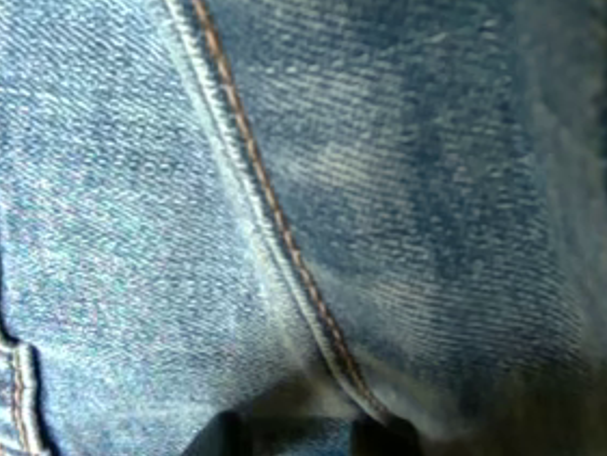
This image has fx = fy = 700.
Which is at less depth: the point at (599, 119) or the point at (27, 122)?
The point at (599, 119), by the look of it.
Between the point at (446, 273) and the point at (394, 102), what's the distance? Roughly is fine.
Best guess: 21 millimetres.
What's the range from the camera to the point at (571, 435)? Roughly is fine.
Looks like 81 millimetres.
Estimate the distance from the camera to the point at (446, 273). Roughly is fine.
About 81 millimetres.
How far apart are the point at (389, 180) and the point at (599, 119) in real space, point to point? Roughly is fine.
Looks like 23 millimetres.
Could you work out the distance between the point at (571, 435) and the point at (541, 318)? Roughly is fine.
They're about 15 millimetres apart.
